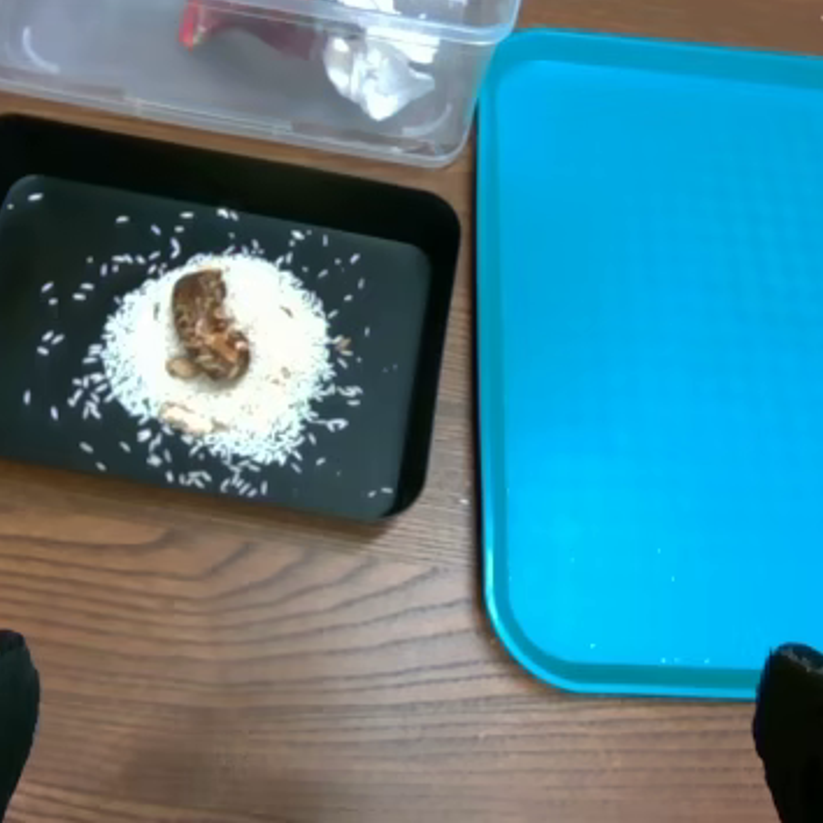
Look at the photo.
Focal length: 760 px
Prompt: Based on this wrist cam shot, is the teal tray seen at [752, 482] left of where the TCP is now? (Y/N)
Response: N

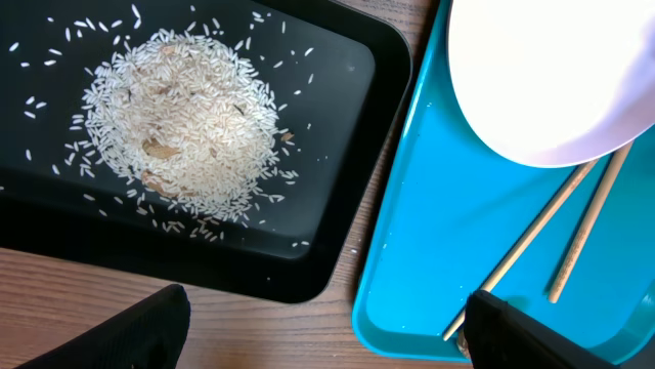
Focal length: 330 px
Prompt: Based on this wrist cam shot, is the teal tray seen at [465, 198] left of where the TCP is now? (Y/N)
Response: N

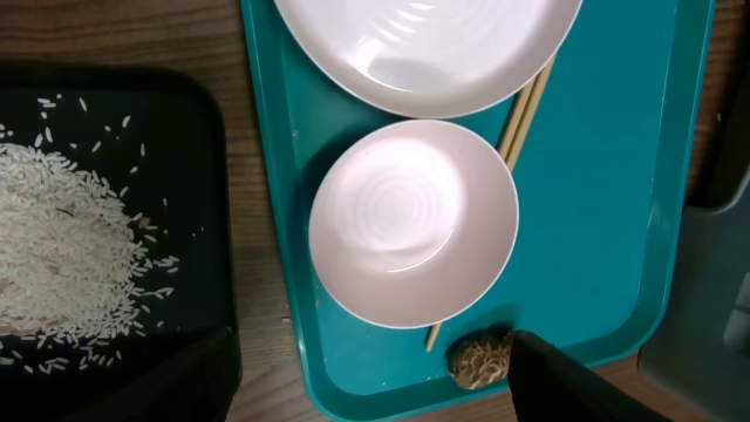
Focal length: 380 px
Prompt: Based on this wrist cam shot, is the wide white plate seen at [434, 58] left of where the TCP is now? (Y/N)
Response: N

